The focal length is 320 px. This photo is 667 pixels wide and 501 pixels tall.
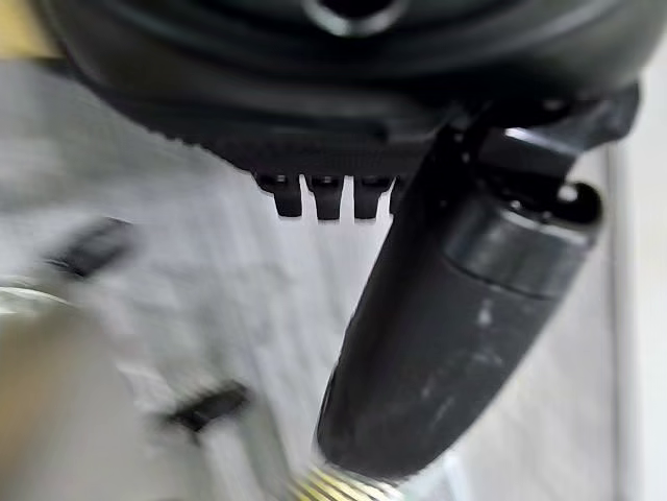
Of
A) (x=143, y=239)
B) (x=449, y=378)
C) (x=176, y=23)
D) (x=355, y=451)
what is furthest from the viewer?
(x=143, y=239)

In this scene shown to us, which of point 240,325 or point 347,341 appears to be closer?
point 347,341

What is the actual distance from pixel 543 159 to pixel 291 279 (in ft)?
2.267

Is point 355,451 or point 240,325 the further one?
point 240,325

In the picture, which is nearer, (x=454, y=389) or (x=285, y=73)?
(x=285, y=73)

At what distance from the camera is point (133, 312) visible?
55.9 cm

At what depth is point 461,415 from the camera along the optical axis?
71 millimetres

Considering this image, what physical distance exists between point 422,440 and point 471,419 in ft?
0.045

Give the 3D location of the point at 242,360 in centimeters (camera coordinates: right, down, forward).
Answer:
(-22.9, 20.4, 67.0)

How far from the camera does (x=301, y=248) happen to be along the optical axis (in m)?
0.728

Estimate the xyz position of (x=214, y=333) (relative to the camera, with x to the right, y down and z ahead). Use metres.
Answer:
(-0.274, 0.139, 0.635)

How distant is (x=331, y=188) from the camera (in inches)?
5.84

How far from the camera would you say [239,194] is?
2.098 ft

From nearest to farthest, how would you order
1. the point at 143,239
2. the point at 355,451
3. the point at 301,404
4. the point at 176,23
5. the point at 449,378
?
the point at 176,23
the point at 449,378
the point at 355,451
the point at 143,239
the point at 301,404

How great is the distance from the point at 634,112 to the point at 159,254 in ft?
2.146

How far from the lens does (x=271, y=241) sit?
0.687 meters

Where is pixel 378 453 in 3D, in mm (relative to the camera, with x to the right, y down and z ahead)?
(7, 50, 83)

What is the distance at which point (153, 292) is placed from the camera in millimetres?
573

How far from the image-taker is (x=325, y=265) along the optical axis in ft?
2.513

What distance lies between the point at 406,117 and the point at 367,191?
0.084 meters

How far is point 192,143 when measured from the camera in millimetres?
66

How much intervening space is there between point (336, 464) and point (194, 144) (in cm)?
9.6

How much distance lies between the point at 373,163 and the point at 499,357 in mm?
55
